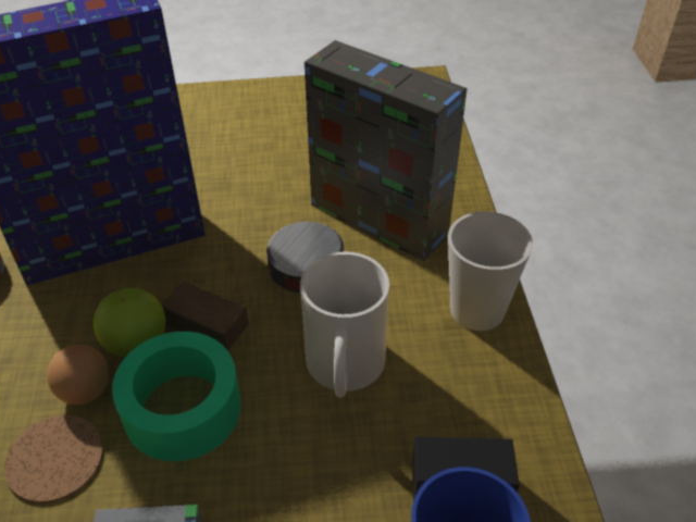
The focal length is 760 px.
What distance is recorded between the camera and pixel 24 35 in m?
0.647

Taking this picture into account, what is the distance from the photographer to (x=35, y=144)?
71.8cm

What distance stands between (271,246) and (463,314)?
0.715 feet

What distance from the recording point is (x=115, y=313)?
2.357ft

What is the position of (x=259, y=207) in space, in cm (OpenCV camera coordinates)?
(-10.8, -6.6, 91.9)

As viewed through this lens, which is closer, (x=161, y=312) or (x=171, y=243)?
(x=161, y=312)

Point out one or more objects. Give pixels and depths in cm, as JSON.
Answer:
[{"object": "box", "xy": [71, 129], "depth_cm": 72.3}]

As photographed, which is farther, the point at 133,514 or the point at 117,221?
the point at 117,221

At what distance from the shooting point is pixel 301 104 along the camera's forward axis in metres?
1.070

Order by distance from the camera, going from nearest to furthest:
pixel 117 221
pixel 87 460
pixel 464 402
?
pixel 87 460
pixel 464 402
pixel 117 221

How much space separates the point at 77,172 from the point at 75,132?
48 millimetres

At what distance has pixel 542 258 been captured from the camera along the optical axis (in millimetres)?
1788

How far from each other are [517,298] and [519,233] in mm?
96

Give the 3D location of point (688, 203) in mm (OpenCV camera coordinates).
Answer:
(842, -141, 1917)

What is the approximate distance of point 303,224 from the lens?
84.5cm

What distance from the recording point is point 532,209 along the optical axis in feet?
6.256

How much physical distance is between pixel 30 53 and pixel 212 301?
11.42 inches

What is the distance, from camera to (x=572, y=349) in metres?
1.602
